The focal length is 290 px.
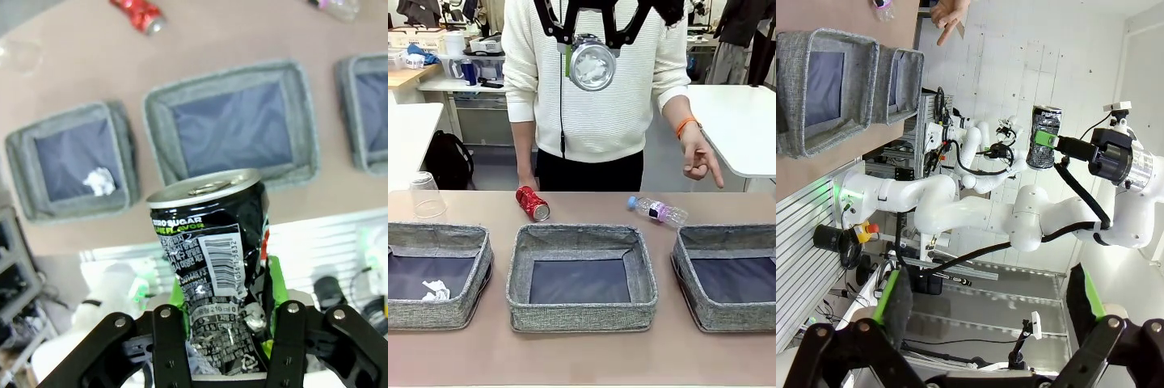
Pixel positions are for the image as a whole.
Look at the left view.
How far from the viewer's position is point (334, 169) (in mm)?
552

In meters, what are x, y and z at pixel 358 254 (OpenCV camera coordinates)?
(0.460, 0.168, 0.729)

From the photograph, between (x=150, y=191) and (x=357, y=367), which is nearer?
(x=357, y=367)

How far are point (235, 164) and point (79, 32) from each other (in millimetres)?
453

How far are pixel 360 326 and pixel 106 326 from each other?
0.304 feet

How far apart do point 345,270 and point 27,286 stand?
1902 mm

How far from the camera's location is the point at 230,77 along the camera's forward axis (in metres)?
0.517

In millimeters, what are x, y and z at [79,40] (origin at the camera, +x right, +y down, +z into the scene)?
(-257, -340, 561)

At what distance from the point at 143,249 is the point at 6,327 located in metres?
1.269

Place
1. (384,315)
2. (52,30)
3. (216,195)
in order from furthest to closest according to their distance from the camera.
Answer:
(384,315) > (52,30) > (216,195)

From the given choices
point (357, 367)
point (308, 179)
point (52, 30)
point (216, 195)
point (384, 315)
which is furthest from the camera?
point (384, 315)

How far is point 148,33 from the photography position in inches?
20.97

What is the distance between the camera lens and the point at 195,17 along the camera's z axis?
0.515 meters

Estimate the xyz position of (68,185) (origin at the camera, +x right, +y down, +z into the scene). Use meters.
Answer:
(-0.295, -0.021, 0.651)

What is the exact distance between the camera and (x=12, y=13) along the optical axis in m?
1.398

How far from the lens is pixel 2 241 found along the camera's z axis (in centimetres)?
159.7

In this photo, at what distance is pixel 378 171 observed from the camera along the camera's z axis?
1.530 feet

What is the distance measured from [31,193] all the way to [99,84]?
0.309 meters

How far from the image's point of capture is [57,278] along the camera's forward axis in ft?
6.043

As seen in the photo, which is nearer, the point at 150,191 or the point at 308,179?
the point at 308,179

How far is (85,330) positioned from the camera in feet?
1.935

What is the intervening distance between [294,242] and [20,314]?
2.085m

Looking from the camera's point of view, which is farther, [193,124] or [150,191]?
[150,191]
